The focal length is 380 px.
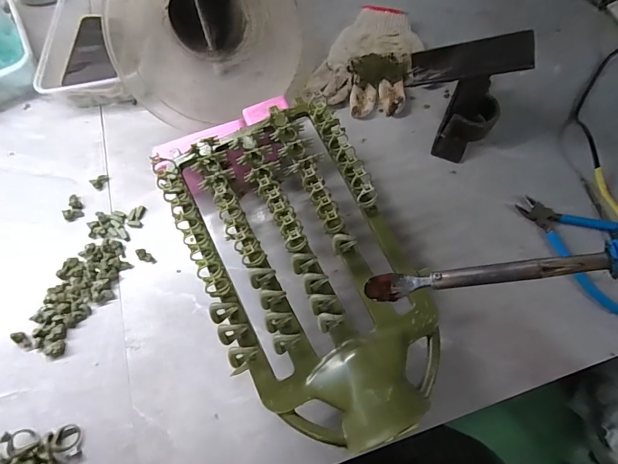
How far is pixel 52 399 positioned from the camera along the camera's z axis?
1.316 feet

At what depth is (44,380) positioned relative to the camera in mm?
411

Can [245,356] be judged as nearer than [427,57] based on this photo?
Yes

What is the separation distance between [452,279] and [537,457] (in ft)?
3.061

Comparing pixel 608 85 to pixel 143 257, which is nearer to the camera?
pixel 143 257

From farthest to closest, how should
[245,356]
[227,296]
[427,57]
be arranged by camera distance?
[427,57]
[227,296]
[245,356]

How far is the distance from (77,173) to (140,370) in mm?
279

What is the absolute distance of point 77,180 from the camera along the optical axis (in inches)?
20.18

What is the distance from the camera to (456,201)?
450mm

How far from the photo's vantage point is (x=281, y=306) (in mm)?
360

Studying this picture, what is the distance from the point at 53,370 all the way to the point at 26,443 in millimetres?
67

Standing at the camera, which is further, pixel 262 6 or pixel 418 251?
pixel 262 6

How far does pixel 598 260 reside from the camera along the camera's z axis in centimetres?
24.6

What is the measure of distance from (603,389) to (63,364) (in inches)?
39.76

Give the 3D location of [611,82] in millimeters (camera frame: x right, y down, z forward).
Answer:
(422, -208, 501)

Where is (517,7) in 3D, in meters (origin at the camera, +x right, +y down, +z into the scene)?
(0.350, -0.375, 0.613)

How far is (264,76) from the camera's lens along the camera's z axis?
510mm

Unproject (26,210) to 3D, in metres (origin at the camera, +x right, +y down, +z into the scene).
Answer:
(-0.357, -0.028, 0.504)

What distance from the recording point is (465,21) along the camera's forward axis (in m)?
0.613

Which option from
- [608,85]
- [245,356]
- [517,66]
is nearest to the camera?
[245,356]

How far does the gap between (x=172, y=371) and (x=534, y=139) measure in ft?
1.743

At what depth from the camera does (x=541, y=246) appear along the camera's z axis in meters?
0.417

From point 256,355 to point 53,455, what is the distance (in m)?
0.219
